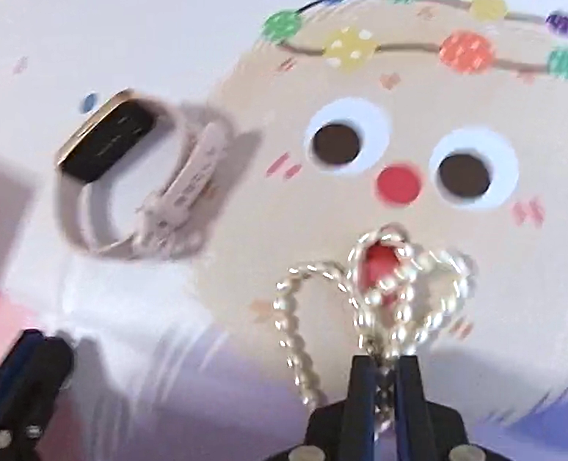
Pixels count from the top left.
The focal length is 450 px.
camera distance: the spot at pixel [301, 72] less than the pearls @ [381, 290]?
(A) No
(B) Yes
(A)
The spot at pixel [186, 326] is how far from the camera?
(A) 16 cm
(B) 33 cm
(A)
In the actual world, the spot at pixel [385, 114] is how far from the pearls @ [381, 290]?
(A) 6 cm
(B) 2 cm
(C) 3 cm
(A)
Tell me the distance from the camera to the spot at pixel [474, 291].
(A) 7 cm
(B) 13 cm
(B)
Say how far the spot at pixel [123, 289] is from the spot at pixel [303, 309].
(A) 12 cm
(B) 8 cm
(B)
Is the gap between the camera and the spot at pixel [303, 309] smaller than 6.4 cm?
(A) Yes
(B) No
(B)
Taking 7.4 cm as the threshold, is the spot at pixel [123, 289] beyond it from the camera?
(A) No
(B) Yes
(B)
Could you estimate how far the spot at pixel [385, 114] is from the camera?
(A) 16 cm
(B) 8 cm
(A)
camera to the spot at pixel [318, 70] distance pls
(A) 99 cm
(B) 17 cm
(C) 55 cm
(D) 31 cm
(B)
